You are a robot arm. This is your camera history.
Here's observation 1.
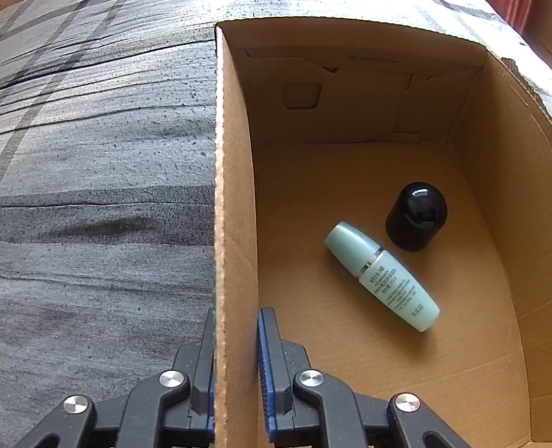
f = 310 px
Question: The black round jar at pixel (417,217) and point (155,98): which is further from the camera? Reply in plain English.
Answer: Between the black round jar at pixel (417,217) and point (155,98), the more distant from the lens is point (155,98).

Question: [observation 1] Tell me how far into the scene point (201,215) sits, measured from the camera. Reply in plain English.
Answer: From where the picture was taken, point (201,215) is about 22.4 cm away.

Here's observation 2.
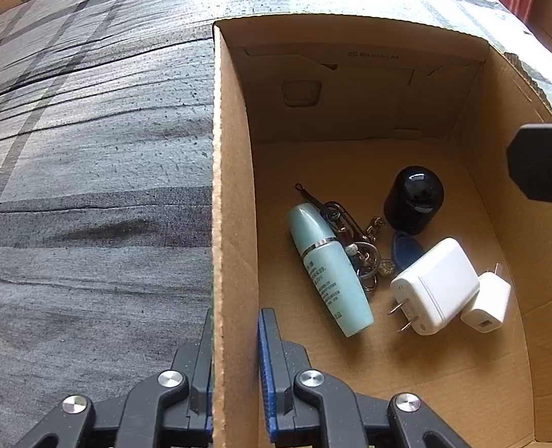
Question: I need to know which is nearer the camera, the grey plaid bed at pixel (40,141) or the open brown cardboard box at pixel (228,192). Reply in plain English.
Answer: Checking the grey plaid bed at pixel (40,141) against the open brown cardboard box at pixel (228,192), the one with less depth is the open brown cardboard box.

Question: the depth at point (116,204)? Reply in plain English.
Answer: From the lens, point (116,204) is about 23.1 cm away.

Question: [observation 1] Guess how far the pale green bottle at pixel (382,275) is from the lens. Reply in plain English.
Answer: The distance from the camera to the pale green bottle at pixel (382,275) is 17.9 cm.

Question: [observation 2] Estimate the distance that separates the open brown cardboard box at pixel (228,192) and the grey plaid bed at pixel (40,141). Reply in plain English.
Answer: The open brown cardboard box at pixel (228,192) and the grey plaid bed at pixel (40,141) are 31.8 cm apart.

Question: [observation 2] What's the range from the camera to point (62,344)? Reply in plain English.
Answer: The photo places point (62,344) at a depth of 17.1 cm.

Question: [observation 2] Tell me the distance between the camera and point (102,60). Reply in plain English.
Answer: From where the picture was taken, point (102,60) is about 35.9 cm away.

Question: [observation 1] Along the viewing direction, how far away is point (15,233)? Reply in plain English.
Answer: The distance between the lens and point (15,233) is 20.9 cm.

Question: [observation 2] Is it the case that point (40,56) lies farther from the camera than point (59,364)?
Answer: yes

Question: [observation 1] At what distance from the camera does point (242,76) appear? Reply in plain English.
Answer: Point (242,76) sits 20.2 cm from the camera.

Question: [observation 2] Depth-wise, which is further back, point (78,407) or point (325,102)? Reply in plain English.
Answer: From the camera's viewpoint, the farther of point (78,407) and point (325,102) is point (325,102).

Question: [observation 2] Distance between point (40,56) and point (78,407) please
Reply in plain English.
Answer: The distance of point (40,56) from point (78,407) is about 61.8 cm.

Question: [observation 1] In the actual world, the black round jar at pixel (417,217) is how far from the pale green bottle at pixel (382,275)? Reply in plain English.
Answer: The distance of the black round jar at pixel (417,217) from the pale green bottle at pixel (382,275) is about 4.7 cm.

